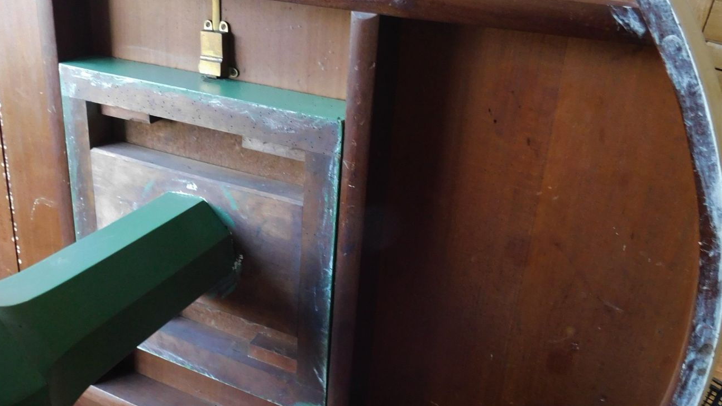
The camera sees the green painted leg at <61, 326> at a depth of 1.2 m.
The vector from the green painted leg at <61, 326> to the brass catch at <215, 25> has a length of 0.5 m.
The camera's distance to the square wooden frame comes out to 1.3 m.
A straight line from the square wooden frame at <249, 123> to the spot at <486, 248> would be 0.4 m long.
